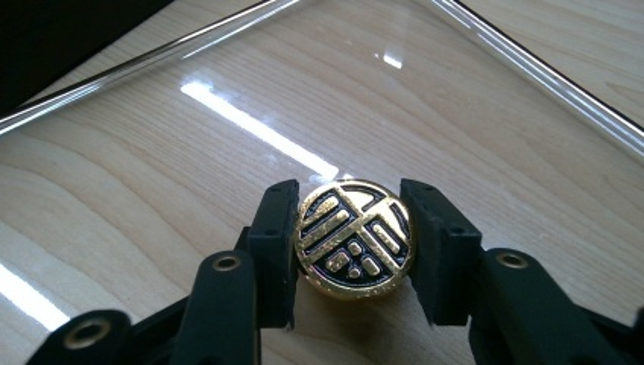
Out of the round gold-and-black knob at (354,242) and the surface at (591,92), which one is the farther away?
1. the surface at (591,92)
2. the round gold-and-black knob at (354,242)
1
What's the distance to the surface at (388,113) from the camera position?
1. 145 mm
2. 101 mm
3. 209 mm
1
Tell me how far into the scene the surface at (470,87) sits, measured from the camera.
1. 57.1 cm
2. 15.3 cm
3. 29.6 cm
2
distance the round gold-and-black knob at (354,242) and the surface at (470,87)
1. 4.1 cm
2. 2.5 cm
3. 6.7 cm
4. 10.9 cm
4
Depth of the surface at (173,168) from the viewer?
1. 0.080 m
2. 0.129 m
2
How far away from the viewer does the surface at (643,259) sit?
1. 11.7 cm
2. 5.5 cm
1
